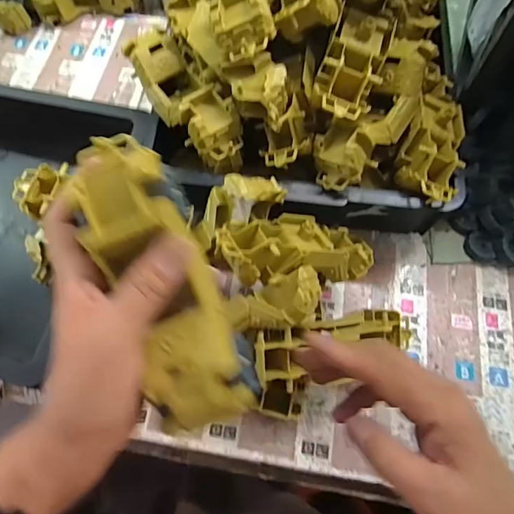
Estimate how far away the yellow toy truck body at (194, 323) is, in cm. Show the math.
Edge pixels: (91, 139), (219, 423)
True size ≈ 17.8 cm
Size in pixels = √((219 − 91)² + (423 − 139)²) = 312 px
Focal length ≈ 430 px
Depth = focal length × true size / size in pixels = 430 × 17.8 / 312 = 24.5 cm
